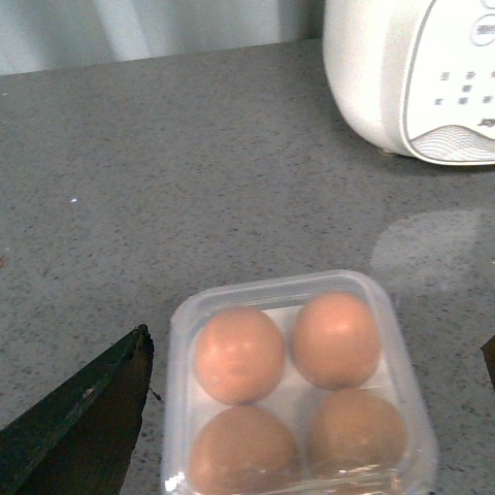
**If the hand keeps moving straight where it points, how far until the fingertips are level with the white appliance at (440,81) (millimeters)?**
Approximately 186mm.

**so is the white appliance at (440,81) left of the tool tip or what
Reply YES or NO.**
NO

